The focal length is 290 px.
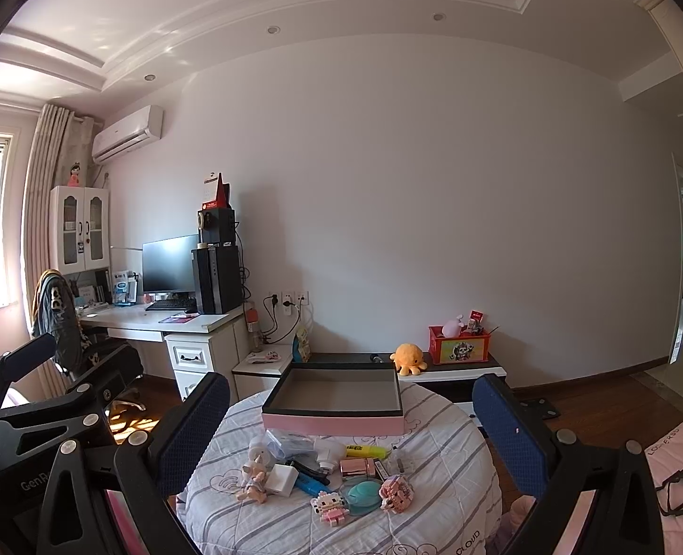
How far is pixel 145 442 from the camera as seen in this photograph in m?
0.061

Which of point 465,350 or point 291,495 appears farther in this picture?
point 465,350

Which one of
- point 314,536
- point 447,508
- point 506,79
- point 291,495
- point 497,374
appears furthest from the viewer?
point 506,79

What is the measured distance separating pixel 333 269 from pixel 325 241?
170mm

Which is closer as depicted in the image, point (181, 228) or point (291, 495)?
point (291, 495)

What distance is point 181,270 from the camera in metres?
1.648

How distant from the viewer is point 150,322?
4.462ft

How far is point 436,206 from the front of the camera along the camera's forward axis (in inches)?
62.51

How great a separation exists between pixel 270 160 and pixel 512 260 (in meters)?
1.608

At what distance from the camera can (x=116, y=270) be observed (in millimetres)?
1930

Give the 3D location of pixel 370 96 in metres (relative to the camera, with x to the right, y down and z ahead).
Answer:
(0.174, -1.136, 1.563)

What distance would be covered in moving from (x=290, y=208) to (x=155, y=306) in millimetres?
1124

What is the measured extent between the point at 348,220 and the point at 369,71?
40.48 inches

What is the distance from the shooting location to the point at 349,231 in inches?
65.42

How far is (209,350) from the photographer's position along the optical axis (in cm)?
125.9

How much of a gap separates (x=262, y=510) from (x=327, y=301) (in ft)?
4.671

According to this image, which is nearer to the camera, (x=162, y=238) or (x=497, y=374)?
(x=497, y=374)

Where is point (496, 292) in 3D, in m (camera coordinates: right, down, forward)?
(0.939, 0.081, 1.586)

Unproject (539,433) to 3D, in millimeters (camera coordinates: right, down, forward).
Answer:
(60, 47, 63)

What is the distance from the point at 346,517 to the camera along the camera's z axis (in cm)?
29.9

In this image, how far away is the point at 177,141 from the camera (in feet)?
5.710

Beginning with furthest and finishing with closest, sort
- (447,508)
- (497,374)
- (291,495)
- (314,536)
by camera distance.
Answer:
(497,374) → (291,495) → (447,508) → (314,536)

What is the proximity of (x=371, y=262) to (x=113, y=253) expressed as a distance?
7.042 ft
